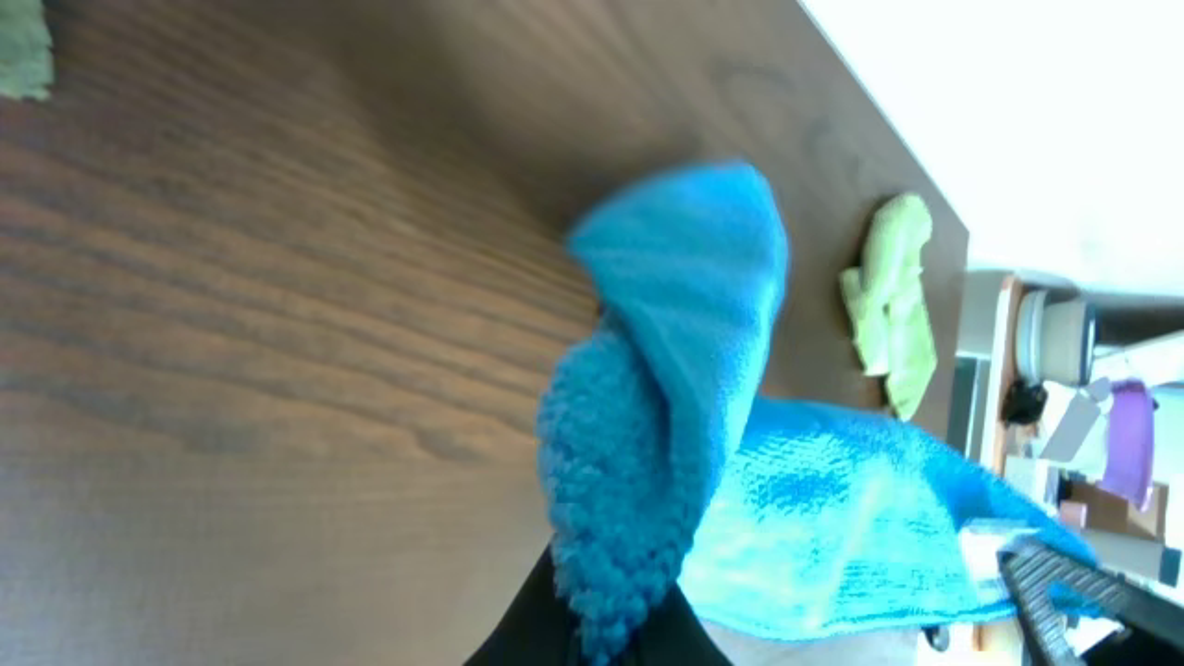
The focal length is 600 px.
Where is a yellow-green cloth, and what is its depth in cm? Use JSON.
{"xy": [881, 285], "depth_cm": 55.8}
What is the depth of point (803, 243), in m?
0.49
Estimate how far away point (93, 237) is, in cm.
16.4
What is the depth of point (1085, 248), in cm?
93.3
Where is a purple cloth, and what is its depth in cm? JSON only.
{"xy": [1133, 415], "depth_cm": 139.8}
